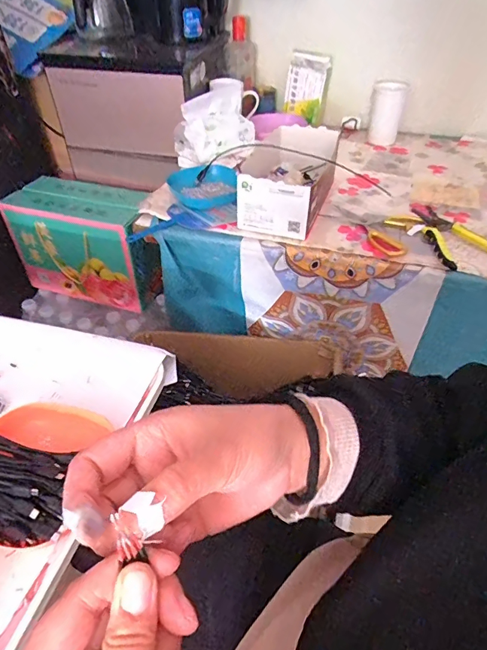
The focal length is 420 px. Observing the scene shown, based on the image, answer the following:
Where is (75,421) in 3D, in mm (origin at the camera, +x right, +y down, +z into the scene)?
(-176, 101, 441)

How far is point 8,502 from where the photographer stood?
0.365 meters

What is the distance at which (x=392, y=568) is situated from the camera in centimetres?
28.8

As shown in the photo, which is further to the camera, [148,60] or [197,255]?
[148,60]

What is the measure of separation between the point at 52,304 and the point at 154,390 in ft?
2.174

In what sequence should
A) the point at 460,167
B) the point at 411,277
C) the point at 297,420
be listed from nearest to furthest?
the point at 297,420 < the point at 411,277 < the point at 460,167

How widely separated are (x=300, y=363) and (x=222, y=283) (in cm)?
22.1

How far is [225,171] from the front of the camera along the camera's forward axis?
826 millimetres

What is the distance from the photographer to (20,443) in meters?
0.426

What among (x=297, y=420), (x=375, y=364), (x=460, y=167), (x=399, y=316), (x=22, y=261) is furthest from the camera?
(x=22, y=261)

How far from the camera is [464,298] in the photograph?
0.656m

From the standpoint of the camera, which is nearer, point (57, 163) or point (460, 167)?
point (460, 167)

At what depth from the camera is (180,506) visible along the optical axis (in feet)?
0.634

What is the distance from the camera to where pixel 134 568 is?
180 mm

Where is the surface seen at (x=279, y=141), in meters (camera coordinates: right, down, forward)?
(0.069, -0.350, 0.806)

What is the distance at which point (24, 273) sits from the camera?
1.028 meters

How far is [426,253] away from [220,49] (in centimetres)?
67.0

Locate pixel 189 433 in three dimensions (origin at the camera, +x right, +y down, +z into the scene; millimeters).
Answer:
(-30, 60, 234)

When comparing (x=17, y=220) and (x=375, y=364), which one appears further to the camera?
(x=17, y=220)

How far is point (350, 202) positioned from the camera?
79.2 cm

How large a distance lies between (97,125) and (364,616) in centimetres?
96.5

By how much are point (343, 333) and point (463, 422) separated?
46.4cm

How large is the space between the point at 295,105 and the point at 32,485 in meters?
0.981
